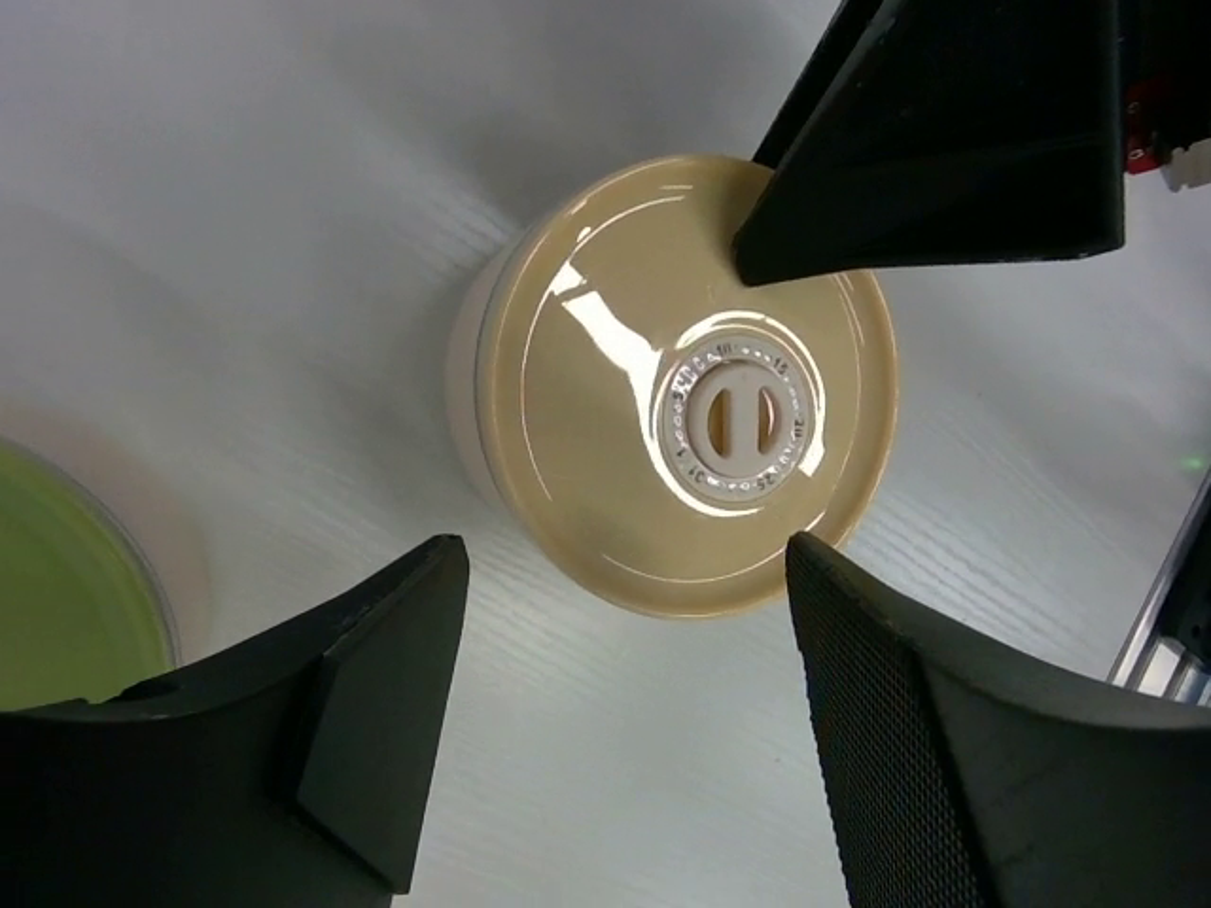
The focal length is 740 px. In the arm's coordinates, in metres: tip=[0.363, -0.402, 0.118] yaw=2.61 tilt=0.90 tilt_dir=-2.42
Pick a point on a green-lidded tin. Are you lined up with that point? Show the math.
Green-lidded tin: pixel (57, 587)
Where the gripper would land if it went straight down: (577, 532)
Gap right in the image ≈ -0.103 m
Gap up in the image ≈ -0.004 m
Image right, in the arm's axes = (cos(yaw), sin(yaw)) = (cos(2.61), sin(2.61)) = (-0.862, 0.507)
Image up, in the arm's axes = (-sin(yaw), cos(yaw)) = (-0.507, -0.862)
Move = gap right × image right + gap up × image up = -0.103 × (-0.862, 0.507) + (-0.004) × (-0.507, -0.862) = (0.091, -0.049) m
Goal = tip + move = (0.363, -0.402) + (0.091, -0.049) = (0.454, -0.451) m
Distance to move = √(0.091² + (-0.049)²) = 0.103 m
Lined up (within 0.02 m)? 0.103 ≥ 0.02, so no
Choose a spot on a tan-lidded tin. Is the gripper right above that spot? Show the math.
Tan-lidded tin: pixel (606, 396)
Where the gripper would land if it went straight down: (577, 532)
Gap right in the image ≈ 0.006 m
Gap up in the image ≈ 0.033 m
Image right, in the arm's axes = (cos(yaw), sin(yaw)) = (cos(2.61), sin(2.61)) = (-0.862, 0.507)
Image up, in the arm's axes = (-sin(yaw), cos(yaw)) = (-0.507, -0.862)
Move = gap right × image right + gap up × image up = 0.006 × (-0.862, 0.507) + 0.033 × (-0.507, -0.862) = (-0.022, -0.025) m
Goal = tip + move = (0.363, -0.402) + (-0.022, -0.025) = (0.341, -0.427) m
Distance to move = √((-0.022)² + (-0.025)²) = 0.033 m
Lined up (within 0.02 m)? 0.033 ≥ 0.02, so no
